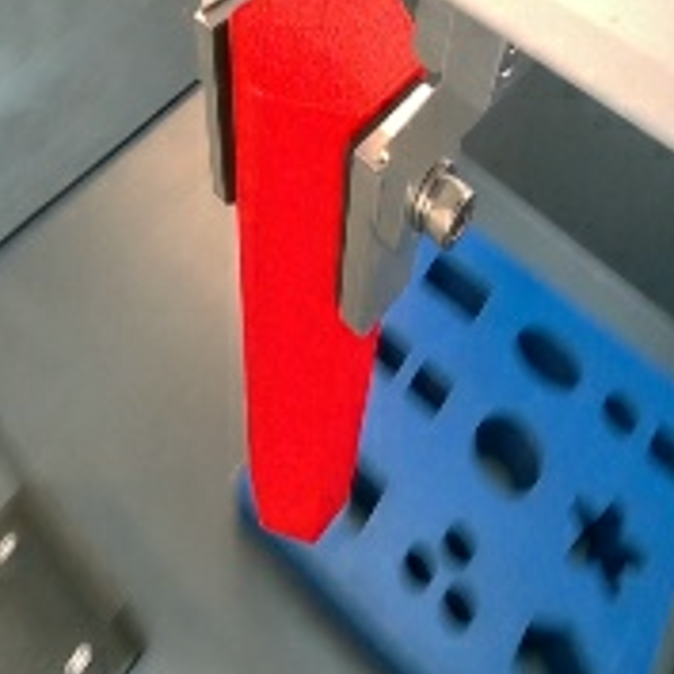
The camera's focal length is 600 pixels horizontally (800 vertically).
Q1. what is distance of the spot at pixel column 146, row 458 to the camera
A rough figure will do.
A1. around 40 centimetres

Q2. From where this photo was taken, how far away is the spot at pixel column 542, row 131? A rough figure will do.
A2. around 50 centimetres

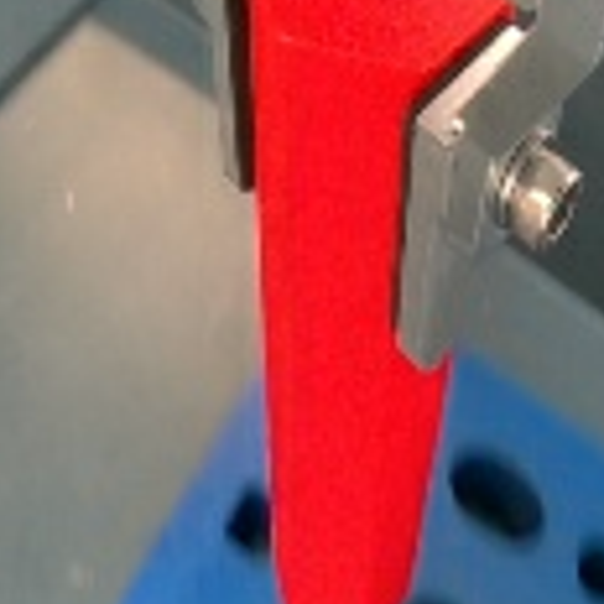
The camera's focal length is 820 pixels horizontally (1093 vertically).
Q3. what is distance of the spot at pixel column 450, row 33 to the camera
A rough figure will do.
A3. around 12 centimetres

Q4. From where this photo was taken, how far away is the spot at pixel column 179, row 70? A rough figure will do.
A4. around 55 centimetres

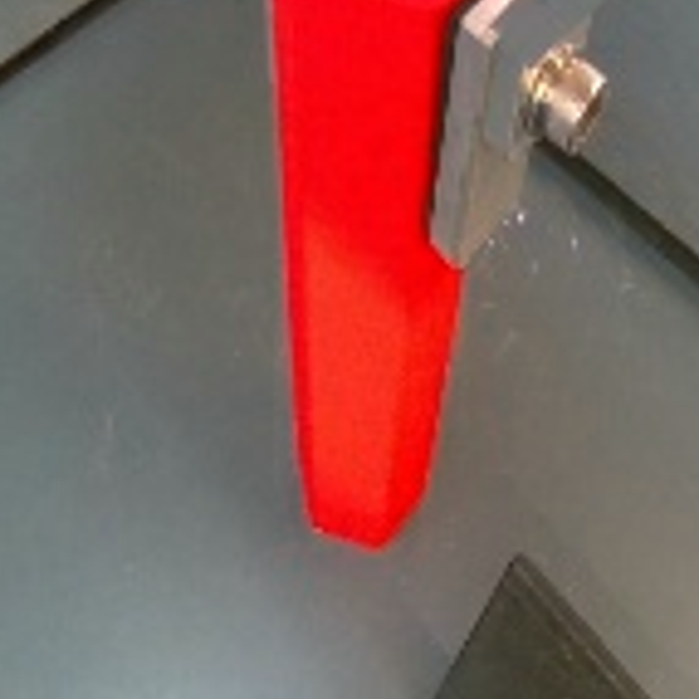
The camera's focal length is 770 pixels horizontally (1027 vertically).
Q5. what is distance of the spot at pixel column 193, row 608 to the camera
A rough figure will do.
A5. around 22 centimetres

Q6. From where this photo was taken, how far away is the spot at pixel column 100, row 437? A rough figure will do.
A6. around 24 centimetres

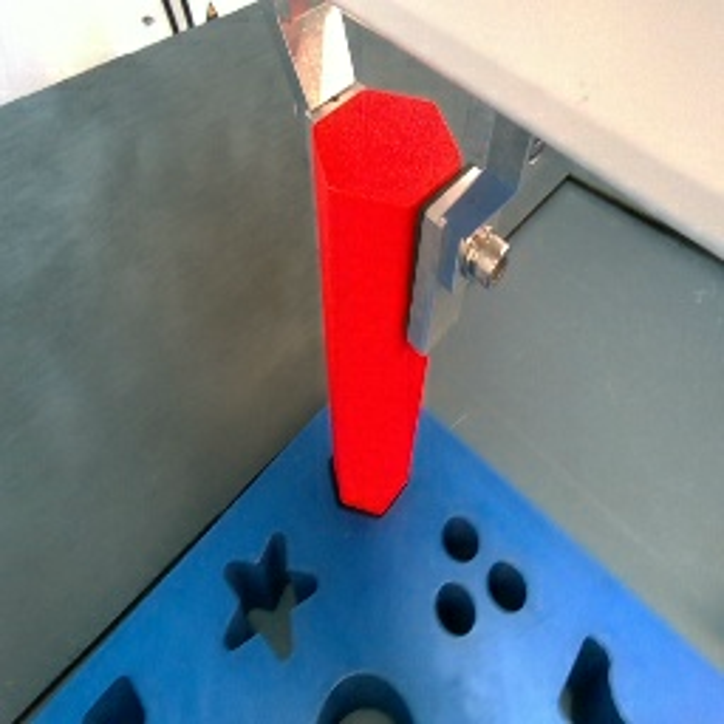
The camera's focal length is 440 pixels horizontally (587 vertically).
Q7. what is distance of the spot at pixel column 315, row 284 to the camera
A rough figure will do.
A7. around 31 centimetres

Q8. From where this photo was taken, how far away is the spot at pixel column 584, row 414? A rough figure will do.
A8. around 32 centimetres

